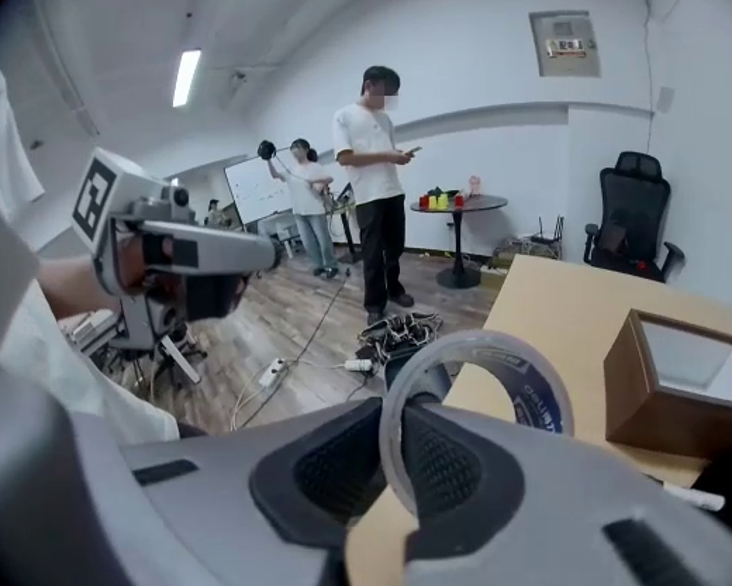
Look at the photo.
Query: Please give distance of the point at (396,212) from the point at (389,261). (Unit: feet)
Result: 1.3 ft.
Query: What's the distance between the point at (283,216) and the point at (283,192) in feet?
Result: 1.4 ft.
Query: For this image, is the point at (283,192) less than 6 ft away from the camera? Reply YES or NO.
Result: NO.
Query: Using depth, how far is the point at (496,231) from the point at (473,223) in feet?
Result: 0.8 ft.
